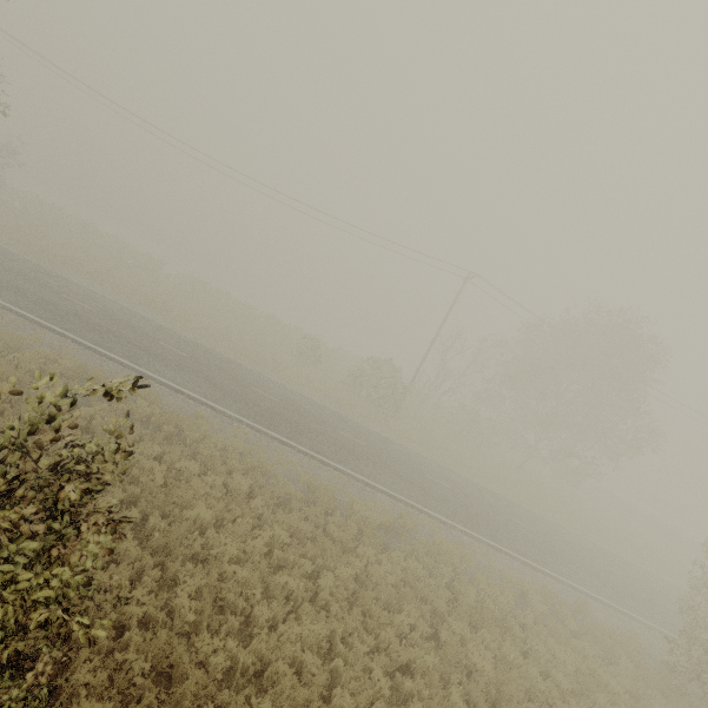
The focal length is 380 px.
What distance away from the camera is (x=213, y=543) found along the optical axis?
857 cm

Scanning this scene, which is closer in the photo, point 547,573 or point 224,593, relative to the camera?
point 224,593

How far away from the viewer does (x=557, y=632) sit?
1191cm

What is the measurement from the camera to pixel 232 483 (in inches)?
439

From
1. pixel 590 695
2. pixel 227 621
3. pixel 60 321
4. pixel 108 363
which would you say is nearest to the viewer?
pixel 227 621

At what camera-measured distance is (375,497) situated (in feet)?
49.0

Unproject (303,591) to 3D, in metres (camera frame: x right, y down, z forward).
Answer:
(-1.16, 5.41, 8.48)

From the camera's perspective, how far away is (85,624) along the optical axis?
9.48 ft

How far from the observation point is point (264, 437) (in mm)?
15010

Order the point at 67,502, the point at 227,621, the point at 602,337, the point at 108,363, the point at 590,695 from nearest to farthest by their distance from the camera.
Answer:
the point at 67,502 → the point at 227,621 → the point at 590,695 → the point at 108,363 → the point at 602,337

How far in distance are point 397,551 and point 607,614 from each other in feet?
35.3

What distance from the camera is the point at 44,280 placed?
60.8 ft

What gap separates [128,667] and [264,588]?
3.42 metres

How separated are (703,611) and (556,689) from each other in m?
8.53

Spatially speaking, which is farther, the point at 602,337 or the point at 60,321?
the point at 602,337

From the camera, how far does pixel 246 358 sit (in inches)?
956

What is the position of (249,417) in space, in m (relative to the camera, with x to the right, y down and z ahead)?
(-4.41, 2.69, 15.67)

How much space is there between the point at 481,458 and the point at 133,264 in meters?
34.2

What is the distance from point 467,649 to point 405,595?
6.45 ft

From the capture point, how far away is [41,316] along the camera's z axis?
1494 cm

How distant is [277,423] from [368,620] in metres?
9.01

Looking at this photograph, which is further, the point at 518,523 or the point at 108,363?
the point at 518,523
